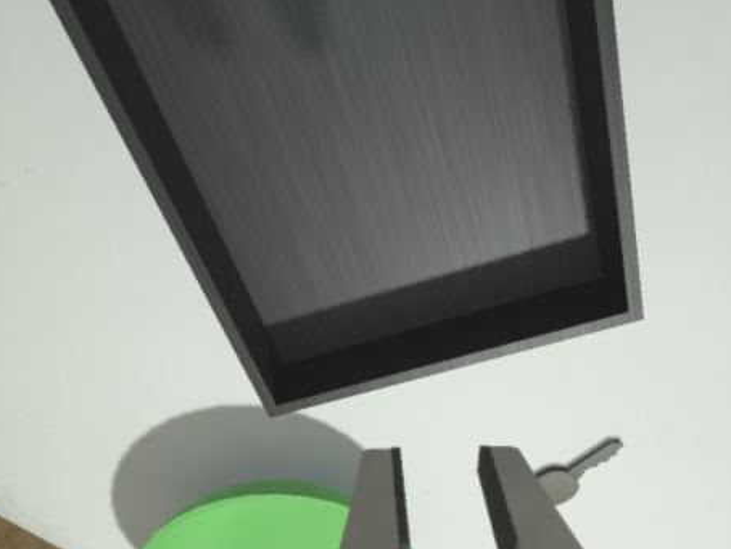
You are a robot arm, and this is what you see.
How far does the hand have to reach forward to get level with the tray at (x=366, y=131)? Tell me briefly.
8.7 centimeters forward.
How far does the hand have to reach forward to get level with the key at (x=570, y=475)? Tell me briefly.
9.3 centimeters forward.
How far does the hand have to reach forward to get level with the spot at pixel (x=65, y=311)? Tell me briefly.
9.3 centimeters forward.
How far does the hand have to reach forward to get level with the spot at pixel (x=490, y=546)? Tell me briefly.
9.8 centimeters forward.
